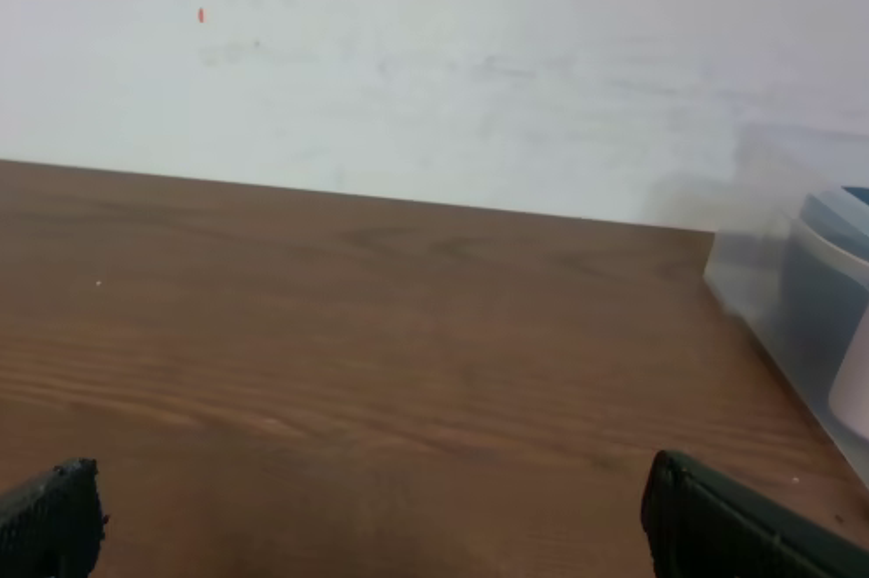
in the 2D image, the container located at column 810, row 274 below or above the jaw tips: above
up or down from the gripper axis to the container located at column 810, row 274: down
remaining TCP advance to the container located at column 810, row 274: 27.5 centimeters
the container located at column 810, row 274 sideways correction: 30.4 centimeters right
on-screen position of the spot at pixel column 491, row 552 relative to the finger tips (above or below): below
